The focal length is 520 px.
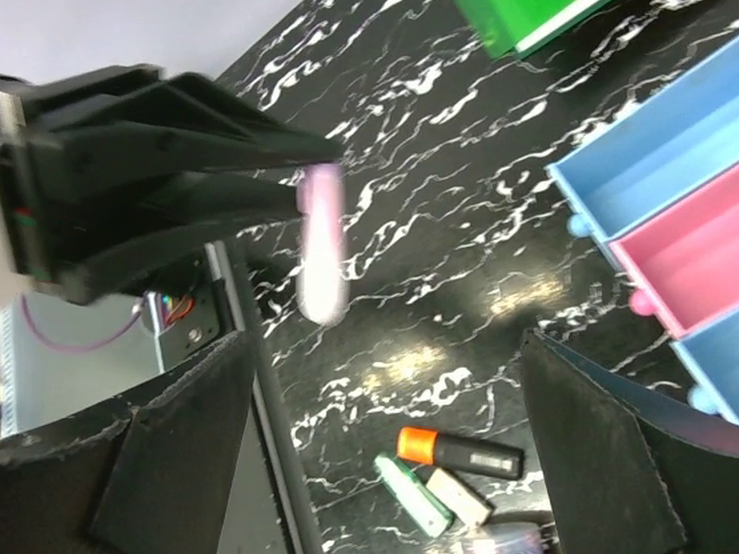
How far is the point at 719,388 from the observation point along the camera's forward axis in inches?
13.82

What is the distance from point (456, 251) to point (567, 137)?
141 millimetres

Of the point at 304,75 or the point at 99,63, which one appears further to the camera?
the point at 99,63

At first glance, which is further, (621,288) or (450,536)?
(450,536)

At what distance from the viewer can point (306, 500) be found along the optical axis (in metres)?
0.52

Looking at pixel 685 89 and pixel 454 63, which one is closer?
pixel 685 89

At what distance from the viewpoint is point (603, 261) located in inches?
16.33

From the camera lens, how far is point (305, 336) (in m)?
0.56

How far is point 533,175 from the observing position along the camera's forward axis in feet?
1.52

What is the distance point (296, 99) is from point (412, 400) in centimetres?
39.7

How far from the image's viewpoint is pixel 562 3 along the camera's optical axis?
0.48 meters

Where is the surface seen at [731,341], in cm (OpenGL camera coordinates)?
(25.4, -4.5, -35.3)

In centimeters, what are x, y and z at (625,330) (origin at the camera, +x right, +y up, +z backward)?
(19.8, -4.2, -39.5)

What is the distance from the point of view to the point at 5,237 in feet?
0.62

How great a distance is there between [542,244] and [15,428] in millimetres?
629

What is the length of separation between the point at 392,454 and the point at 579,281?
0.23m

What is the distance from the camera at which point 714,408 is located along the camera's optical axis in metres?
0.32

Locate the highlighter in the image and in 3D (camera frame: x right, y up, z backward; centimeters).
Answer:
[320, 245], at (-1.8, 1.2, -19.5)
